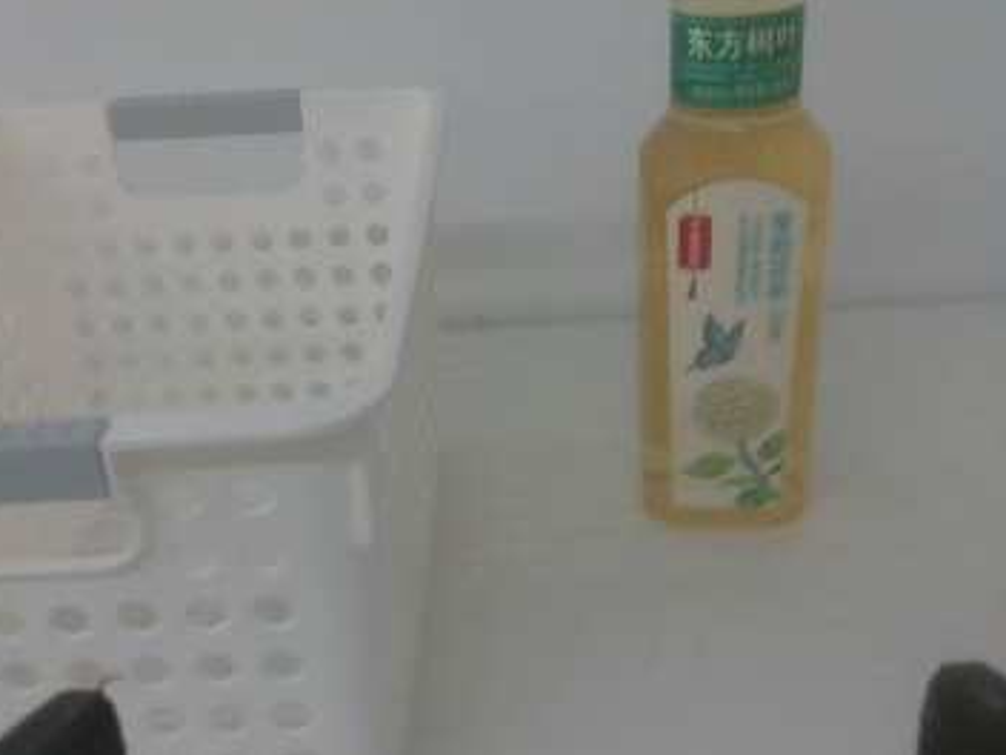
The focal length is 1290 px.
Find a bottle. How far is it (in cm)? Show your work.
Position in the image: (733, 150)
Endpoints: (641, 225), (824, 225)
Size in the image = 824 - 641 = 183 px
Actual size ≈ 5.7 cm
Depth = focal length × actual size / size in the image = 1290 × 5.7 / 183 = 40.2 cm
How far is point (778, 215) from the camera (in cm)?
40.3
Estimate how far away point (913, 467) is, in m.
0.494
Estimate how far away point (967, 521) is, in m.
0.461
